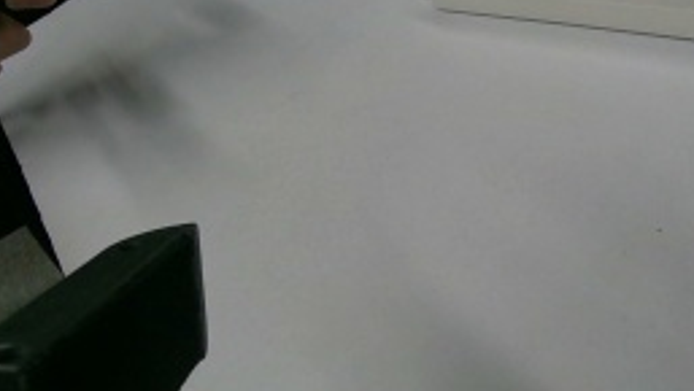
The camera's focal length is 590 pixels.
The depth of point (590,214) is 18.3 cm.
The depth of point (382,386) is 18.0 cm.
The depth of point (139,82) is 38.0 cm.
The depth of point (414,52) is 27.9 cm.
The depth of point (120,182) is 31.7 cm.
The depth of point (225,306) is 23.0 cm.
